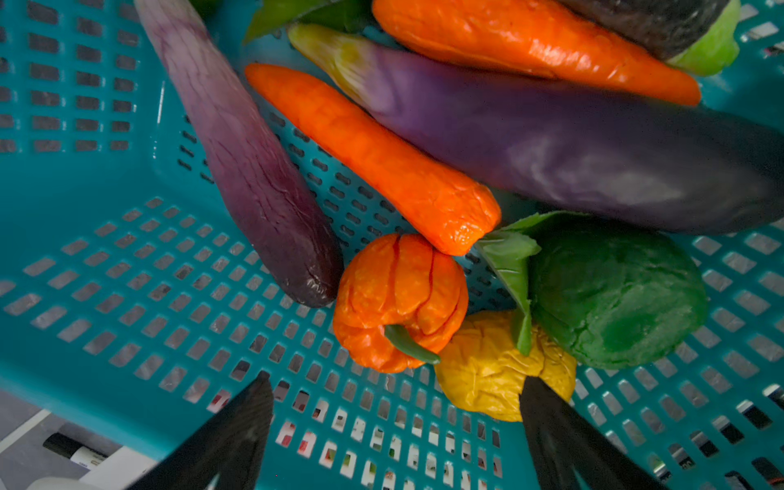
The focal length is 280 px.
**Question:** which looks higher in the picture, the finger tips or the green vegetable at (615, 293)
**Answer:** The green vegetable at (615, 293)

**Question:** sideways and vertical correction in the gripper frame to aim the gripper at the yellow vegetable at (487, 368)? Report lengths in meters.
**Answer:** right by 0.048 / down by 0.033

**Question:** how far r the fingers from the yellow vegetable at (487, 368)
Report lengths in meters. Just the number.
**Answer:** 0.068

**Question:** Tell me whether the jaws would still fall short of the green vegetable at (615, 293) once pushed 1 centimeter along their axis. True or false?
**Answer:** True

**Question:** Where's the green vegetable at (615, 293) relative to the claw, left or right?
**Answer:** right

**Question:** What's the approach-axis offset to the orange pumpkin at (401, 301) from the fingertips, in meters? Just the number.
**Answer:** 0.035

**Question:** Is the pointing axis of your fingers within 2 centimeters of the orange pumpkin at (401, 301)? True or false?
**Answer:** True

